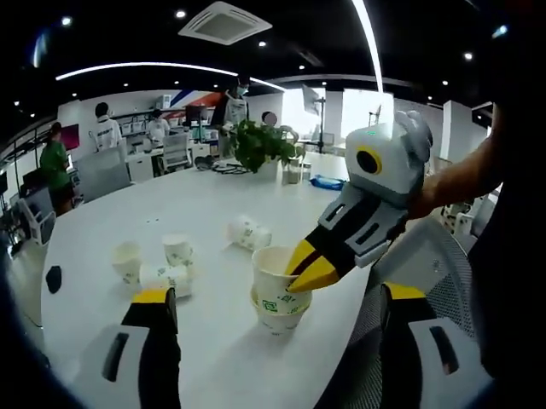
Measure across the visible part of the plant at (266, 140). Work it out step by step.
Actual size ≈ 31.0 cm
Opposite edges: (235, 158), (289, 128)
Size in pixels = √((289 - 235)² + (158 - 128)²) = 62 px
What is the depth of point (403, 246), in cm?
28.8
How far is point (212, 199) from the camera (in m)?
0.671
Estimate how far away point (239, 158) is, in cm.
88.6
